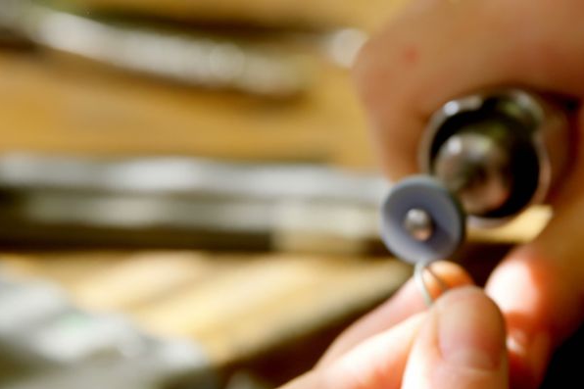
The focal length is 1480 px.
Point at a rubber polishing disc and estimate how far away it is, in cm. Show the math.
Pixel: (437, 214)
Edges: (395, 185), (449, 256)
Apparent span = √((449 - 395)² + (256 - 185)²) = 89 px
Physical span ≈ 2.0 cm
Distance from the camera = focal length × physical span / apparent span = 1480 × 2.0 / 89 = 33.3 cm
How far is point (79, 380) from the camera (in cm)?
40.8
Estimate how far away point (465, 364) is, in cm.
31.3
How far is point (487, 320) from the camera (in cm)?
32.0
